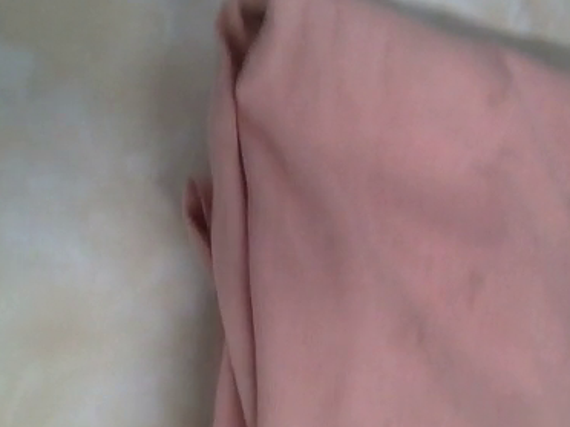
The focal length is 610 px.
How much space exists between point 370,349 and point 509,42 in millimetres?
154

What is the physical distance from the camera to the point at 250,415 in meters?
0.187

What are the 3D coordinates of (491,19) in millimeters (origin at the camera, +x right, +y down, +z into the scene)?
(91, -85, 267)

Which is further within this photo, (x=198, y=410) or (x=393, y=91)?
(x=393, y=91)

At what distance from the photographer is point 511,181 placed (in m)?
0.254

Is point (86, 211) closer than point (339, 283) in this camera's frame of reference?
Yes

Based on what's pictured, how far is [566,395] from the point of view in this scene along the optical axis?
256 mm

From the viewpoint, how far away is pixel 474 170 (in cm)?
24.6

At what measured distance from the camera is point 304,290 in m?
0.205

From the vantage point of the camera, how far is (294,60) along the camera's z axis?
0.216m

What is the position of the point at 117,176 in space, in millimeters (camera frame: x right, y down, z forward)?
(-50, -11, 185)

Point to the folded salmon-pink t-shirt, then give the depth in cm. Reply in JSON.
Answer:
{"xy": [477, 291], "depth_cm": 24.2}

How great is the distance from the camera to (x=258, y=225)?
19.9 centimetres

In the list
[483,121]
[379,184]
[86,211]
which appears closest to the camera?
[86,211]

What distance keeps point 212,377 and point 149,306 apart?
0.030 metres

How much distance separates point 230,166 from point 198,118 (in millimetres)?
18

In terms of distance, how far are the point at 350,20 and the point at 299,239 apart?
0.281ft

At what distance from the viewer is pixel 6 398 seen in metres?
0.162
